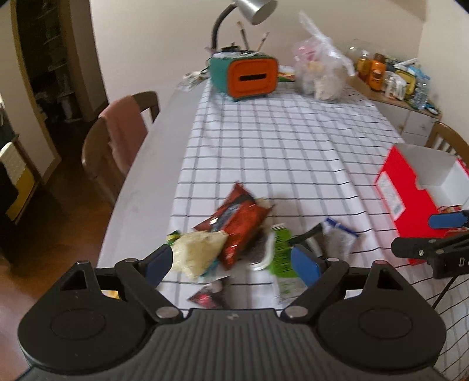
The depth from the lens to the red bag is 29.4 centimetres.
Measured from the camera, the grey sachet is 30.5 centimetres away.
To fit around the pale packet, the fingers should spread 6.1 centimetres.
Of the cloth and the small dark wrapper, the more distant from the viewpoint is the cloth.
